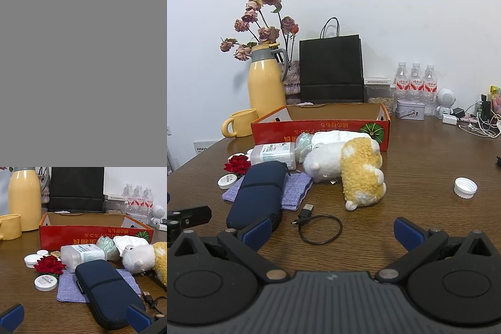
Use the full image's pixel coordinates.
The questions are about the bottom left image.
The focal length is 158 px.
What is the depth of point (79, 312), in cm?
22.6
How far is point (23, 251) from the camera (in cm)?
41.8
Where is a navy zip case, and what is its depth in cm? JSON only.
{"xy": [105, 295], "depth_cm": 21.9}
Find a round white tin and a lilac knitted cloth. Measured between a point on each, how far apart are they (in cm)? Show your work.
Round white tin: at (46, 282), depth ~ 27.2 cm
Lilac knitted cloth: at (69, 287), depth ~ 26.7 cm
Offset in the image plane ~ 4.1 cm
Depth offset = 27.2 - 26.7 = 0.5 cm
Distance = sqrt(offset in the image plane**2 + depth offset**2) = sqrt(4.1**2 + 0.5**2) = 4.1 cm
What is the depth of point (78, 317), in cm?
21.6
